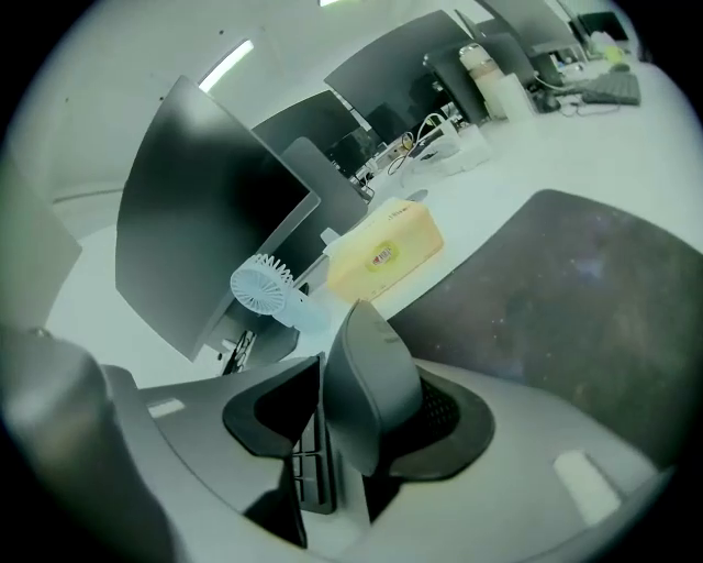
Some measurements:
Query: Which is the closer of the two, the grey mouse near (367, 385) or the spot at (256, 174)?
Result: grey mouse near (367, 385)
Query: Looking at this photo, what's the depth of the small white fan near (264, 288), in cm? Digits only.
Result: 17.3
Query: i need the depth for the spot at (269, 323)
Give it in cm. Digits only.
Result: 35.3
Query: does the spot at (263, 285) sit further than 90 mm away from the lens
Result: yes
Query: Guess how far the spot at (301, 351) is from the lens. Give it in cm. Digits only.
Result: 21.5
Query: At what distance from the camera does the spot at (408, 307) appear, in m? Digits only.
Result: 0.140
